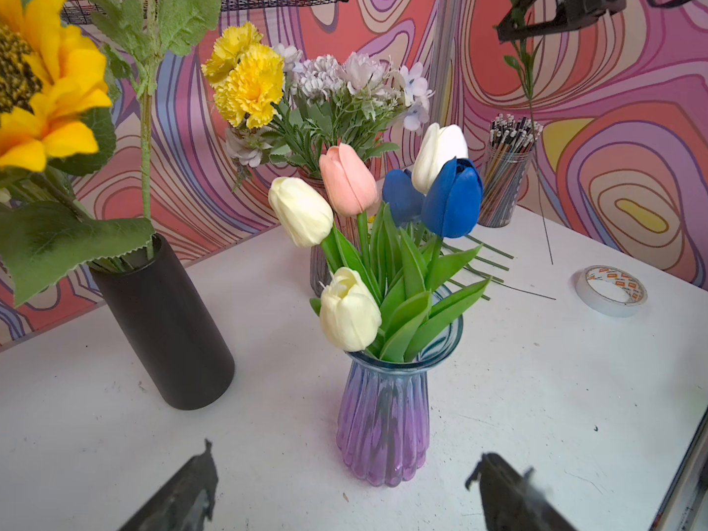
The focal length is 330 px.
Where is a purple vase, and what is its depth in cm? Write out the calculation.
Location: (385, 405)
Edge pixels: (347, 381), (428, 404)
Apparent span = sqrt((428 - 347)**2 + (404 - 381)**2) = 84 px
Physical span ~ 7.5 cm
Depth = focal length * physical span / apparent span = 330 * 7.5 / 84 = 29.5 cm
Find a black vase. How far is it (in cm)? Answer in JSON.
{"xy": [151, 296], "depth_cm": 32.2}
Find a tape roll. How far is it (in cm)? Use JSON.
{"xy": [612, 289], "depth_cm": 53.9}
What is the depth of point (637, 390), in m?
0.432
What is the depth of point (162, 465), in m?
0.387
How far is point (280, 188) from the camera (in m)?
0.198
